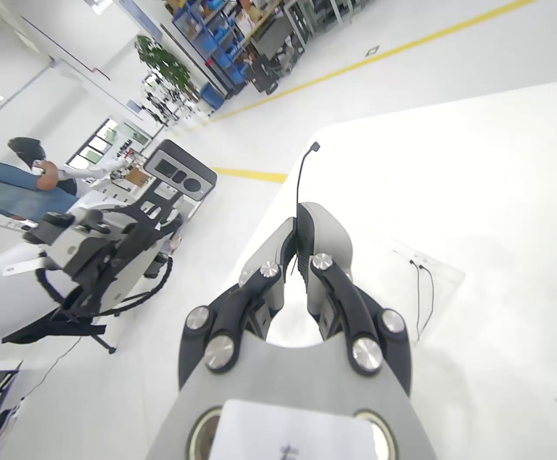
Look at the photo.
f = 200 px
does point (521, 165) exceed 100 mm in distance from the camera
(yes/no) yes
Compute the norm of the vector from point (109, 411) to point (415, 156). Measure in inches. 103.3 in
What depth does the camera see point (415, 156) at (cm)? 34.1 cm
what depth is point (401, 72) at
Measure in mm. 1588 mm
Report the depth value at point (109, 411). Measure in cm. 151.1 cm
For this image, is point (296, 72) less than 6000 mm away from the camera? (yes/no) yes
